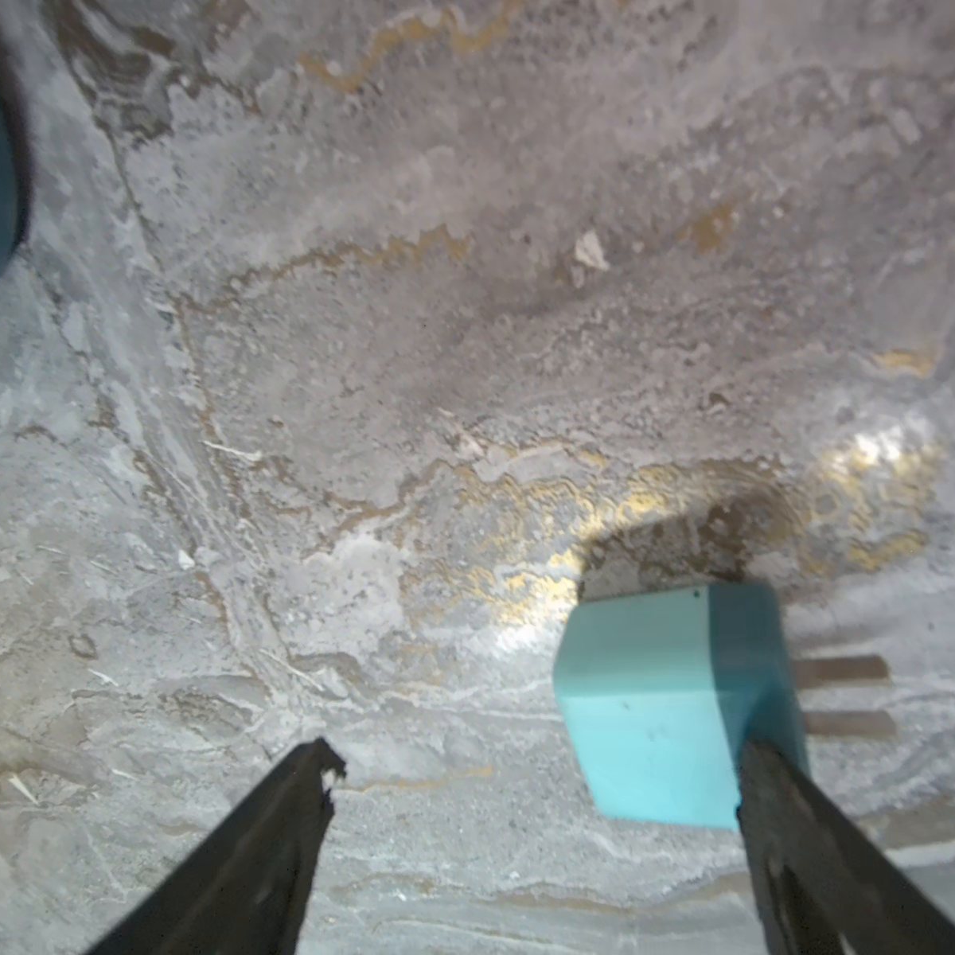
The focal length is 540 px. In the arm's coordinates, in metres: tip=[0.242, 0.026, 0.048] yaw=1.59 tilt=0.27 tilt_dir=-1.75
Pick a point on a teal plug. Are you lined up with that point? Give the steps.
Teal plug: pixel (656, 702)
Going straight down, the gripper lands at: (565, 712)
Error right in the image: about 0.017 m
Error up in the image: about 0.007 m
Image right, in the arm's axes = (cos(yaw), sin(yaw)) = (cos(1.59), sin(1.59)) = (-0.019, 1.000)
Image up, in the arm's axes = (-sin(yaw), cos(yaw)) = (-1.000, -0.019)
Move = error right * image right + error up * image up = 0.017 * (-0.019, 1.000) + 0.007 * (-1.000, -0.019) = (-0.007, 0.017) m
Target = tip + move = (0.242, 0.026) + (-0.007, 0.017) = (0.235, 0.043) m
Distance to move = sqrt((-0.007)^2 + 0.017^2) = 0.018 m
Lined up (within 0.02 m)? 0.018 < 0.02, so yes
